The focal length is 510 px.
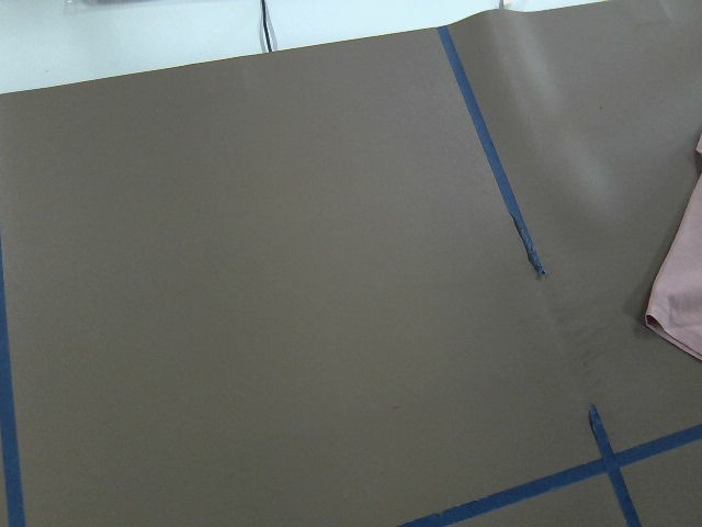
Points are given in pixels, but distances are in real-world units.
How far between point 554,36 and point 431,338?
32.4cm

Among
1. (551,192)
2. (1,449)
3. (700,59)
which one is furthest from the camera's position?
(700,59)

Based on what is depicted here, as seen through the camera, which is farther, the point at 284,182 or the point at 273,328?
the point at 284,182

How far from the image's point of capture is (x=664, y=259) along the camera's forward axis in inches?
16.95

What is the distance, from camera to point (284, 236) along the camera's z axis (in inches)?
15.86

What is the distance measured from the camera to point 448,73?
46.6 centimetres

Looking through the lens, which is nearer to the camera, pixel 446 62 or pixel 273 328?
pixel 273 328

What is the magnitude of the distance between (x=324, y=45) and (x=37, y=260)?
298mm

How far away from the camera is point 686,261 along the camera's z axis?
429mm

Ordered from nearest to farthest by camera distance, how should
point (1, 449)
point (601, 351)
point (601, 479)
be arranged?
1. point (1, 449)
2. point (601, 479)
3. point (601, 351)

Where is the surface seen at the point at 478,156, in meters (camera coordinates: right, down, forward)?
(0.110, -0.095, 0.443)

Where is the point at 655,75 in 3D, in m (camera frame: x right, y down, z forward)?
(0.293, -0.185, 0.490)

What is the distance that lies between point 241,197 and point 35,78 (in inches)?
12.08

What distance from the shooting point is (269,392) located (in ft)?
1.20

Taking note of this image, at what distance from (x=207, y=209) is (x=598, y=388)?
1.092ft

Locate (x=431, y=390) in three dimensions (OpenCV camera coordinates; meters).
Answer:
(0.059, 0.091, 0.377)

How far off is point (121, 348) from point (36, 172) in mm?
159

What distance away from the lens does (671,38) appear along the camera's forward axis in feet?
1.66

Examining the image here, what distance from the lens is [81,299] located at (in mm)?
373

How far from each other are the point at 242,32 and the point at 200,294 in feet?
1.14

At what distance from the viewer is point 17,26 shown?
550 millimetres

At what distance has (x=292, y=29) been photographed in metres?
0.59
